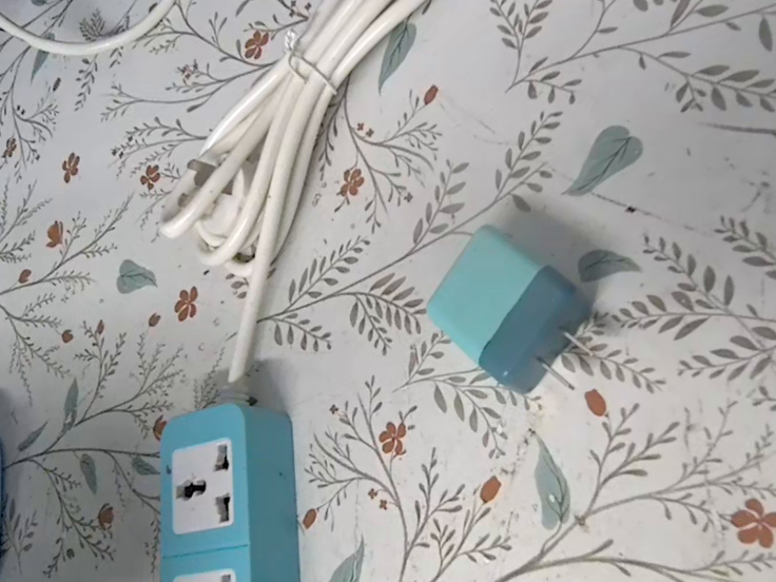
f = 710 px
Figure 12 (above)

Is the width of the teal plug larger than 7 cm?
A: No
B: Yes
A

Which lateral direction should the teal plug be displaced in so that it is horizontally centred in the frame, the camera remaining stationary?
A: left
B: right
A

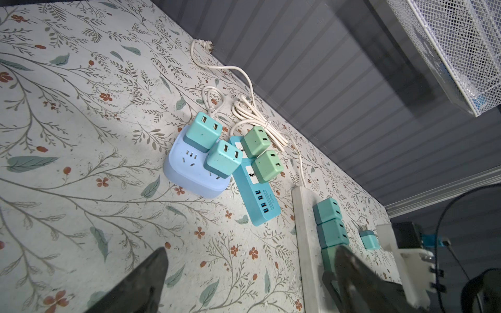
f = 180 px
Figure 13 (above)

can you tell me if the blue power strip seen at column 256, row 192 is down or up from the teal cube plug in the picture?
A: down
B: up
A

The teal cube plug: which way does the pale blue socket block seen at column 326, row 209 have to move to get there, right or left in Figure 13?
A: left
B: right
A

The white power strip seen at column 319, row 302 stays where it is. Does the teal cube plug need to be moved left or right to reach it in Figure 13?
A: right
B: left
A

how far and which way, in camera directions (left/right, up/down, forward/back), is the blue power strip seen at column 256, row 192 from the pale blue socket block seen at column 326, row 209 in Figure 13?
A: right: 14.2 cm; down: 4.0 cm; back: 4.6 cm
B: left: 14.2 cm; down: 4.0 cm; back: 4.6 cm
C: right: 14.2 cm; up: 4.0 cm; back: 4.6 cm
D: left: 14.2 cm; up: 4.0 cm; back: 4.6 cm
D

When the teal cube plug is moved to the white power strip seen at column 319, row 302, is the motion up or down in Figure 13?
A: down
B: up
A

